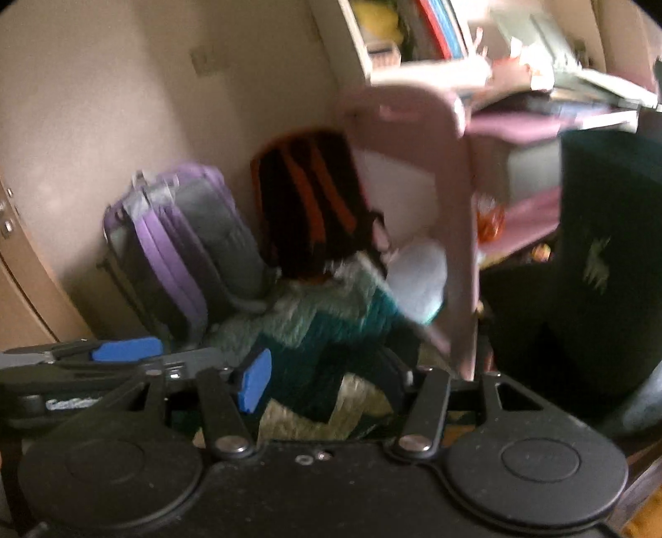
Taking depth into account, the spot at pixel 251,230 and the spot at pixel 226,176 are 15.9 cm apart.
Seen from the camera, the spot at pixel 251,230 lies at a depth of 78.7 cm.
The distance from the camera to the spot at pixel 357,84 is 60.4 cm.
From the camera's viewpoint, the farther of the spot at pixel 471,282 and the spot at pixel 339,294 is the spot at pixel 339,294.
Depth comparison of the spot at pixel 517,179 and the spot at pixel 226,176: the farther is the spot at pixel 226,176.
The distance between the lens and the spot at pixel 285,121 is 72.9 cm.
The straight-line distance between the spot at pixel 471,282 and the spot at pixel 285,121 is 59.3 cm.
